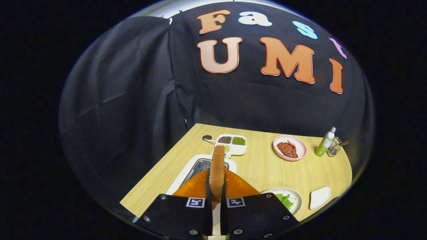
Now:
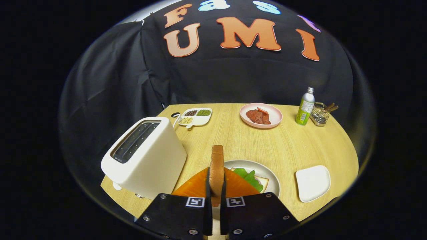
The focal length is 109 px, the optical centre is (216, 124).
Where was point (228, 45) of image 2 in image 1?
[268, 71]
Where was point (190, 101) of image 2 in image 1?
[215, 120]
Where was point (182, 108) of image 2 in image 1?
[212, 130]
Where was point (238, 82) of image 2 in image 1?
[269, 110]
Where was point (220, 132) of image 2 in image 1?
[257, 163]
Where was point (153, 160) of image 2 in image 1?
hidden
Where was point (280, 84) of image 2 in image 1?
[305, 116]
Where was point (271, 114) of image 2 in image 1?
[297, 147]
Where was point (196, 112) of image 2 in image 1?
[230, 139]
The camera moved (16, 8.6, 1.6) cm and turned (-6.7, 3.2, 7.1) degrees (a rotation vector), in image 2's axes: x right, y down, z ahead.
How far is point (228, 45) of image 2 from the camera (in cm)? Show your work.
Match in image 1: (268, 71)
Lens distortion: too large to triangulate
Depth ≈ 49.7 cm
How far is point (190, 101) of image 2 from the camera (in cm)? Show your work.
Match in image 1: (215, 120)
Lens distortion: too large to triangulate
Depth ≈ 91.8 cm
